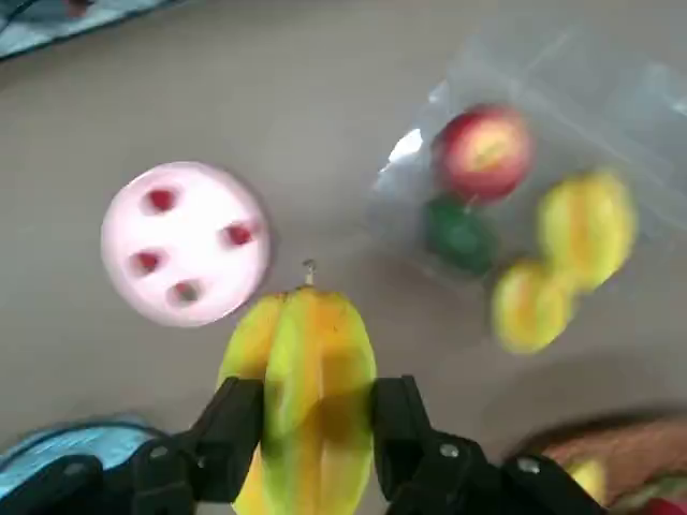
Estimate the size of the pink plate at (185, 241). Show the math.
Physical size ~ 20.2 cm
Edge pixels: (149, 171), (222, 316)
Apparent size = sqrt((222 - 149)**2 + (316 - 171)**2) = 162 px
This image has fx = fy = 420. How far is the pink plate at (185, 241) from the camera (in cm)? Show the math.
Distance = focal length * physical size / apparent size = 420 * 20.2 / 162 = 52.4 cm
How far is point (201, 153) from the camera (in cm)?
50.6
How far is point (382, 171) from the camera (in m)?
0.497
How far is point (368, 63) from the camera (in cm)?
47.0
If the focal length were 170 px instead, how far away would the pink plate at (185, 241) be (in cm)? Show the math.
Distance = focal length * physical size / apparent size = 170 * 20.2 / 162 = 21.2 cm
